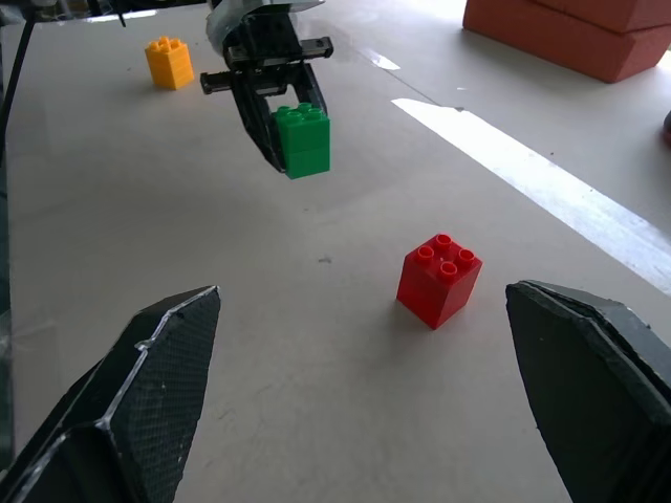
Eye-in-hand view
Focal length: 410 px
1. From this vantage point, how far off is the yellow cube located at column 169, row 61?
Approximately 408mm.
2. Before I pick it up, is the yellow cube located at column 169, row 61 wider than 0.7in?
Yes.
